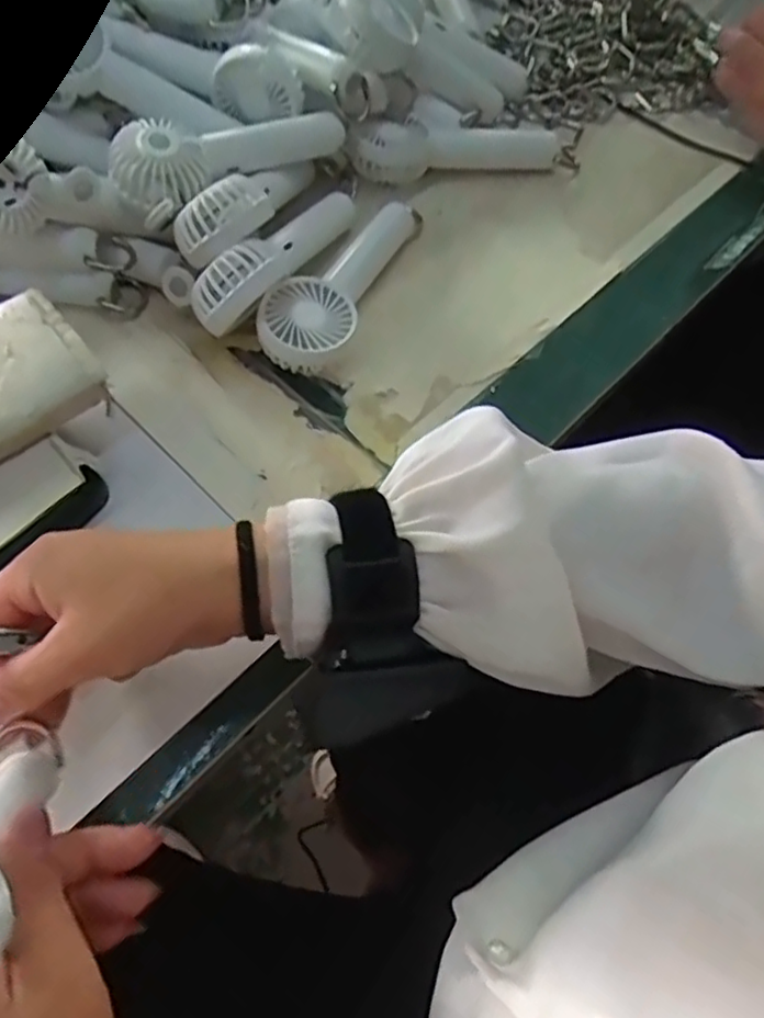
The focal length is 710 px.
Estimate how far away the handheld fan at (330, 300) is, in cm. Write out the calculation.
Endpoints: (267, 356), (415, 210)
Real span ≈ 12.9 cm
Span in pixels = √((415 - 267)² + (356 - 210)²) = 208 px
Depth = focal length × real span / span in pixels = 710 × 12.9 / 208 = 44.0 cm
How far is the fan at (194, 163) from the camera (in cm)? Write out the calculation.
Endpoints: (108, 155), (340, 146)
Real span ≈ 14.0 cm
Span in pixels = √((340 - 108)² + (155 - 146)²) = 232 px
Depth = focal length × real span / span in pixels = 710 × 14.0 / 232 = 42.8 cm
